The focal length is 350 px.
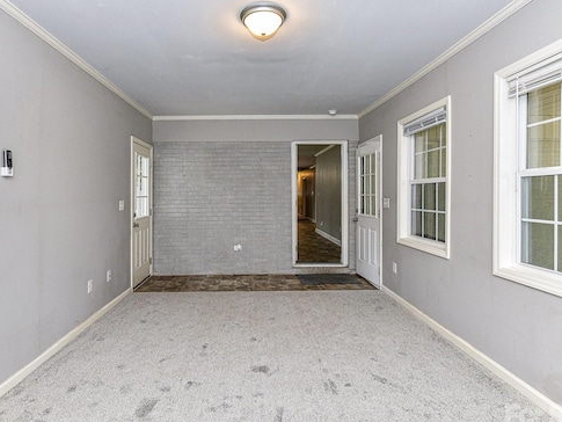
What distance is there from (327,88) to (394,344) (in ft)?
9.17

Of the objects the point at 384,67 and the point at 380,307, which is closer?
the point at 384,67

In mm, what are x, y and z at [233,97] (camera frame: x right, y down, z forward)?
(-623, -1466, 4382)

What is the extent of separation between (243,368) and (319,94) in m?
3.21

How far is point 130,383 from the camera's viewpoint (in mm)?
2370

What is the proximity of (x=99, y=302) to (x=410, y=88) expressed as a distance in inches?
160

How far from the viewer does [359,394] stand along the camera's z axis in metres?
2.35

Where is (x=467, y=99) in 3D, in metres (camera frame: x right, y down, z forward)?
(1.52, -0.92, 2.93)

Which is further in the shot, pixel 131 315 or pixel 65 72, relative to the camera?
pixel 131 315

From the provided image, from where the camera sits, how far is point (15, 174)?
7.29 ft

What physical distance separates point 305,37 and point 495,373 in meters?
2.85

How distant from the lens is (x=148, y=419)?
2.01 meters

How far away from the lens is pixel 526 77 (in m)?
2.36

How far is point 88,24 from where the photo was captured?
93.4 inches

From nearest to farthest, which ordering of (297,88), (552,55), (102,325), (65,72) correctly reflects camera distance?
(552,55) < (65,72) < (102,325) < (297,88)

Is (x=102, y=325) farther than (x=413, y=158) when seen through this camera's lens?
No

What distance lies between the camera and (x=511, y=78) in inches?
97.6

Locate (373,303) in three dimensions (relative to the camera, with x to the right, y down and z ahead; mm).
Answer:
(1082, 1081, 4285)

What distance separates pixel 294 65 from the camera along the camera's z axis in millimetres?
3319

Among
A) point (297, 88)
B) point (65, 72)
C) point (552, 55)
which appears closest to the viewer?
point (552, 55)

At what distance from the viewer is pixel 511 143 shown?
256 cm

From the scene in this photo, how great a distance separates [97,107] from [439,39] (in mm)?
3272

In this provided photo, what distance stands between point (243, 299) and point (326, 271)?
1.80 metres
